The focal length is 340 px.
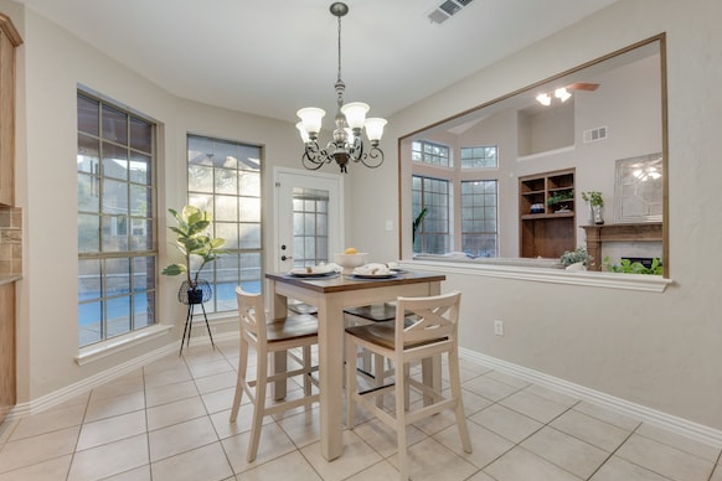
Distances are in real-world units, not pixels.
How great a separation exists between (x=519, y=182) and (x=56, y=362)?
718cm

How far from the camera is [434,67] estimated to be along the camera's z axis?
9.77 ft

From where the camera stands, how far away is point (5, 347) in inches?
78.9

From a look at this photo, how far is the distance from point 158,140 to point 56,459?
274cm

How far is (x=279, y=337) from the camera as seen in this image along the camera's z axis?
1850mm

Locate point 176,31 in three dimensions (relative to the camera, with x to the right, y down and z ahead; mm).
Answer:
(-1346, -1525, 2435)

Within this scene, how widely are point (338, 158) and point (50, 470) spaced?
2245 mm

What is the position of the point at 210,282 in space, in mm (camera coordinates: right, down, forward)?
(-1717, 471, 3780)

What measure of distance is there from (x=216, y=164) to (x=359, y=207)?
6.11ft

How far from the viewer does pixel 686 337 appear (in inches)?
75.5

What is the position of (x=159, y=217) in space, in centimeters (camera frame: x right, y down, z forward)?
(-203, -23, 335)

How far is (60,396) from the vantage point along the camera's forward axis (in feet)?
7.52

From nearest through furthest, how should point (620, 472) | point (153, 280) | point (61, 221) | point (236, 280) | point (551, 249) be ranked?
1. point (620, 472)
2. point (61, 221)
3. point (153, 280)
4. point (236, 280)
5. point (551, 249)

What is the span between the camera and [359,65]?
295cm

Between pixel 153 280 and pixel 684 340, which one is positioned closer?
pixel 684 340

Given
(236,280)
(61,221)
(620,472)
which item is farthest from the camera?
(236,280)

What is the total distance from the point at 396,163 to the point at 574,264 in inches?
85.3

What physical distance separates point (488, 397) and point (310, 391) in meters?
1.25

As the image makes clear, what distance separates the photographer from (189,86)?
129 inches

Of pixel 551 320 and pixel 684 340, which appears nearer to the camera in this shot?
pixel 684 340

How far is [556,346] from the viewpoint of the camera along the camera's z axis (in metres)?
2.50

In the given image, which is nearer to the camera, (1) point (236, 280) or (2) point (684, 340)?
(2) point (684, 340)

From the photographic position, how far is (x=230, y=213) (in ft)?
12.9
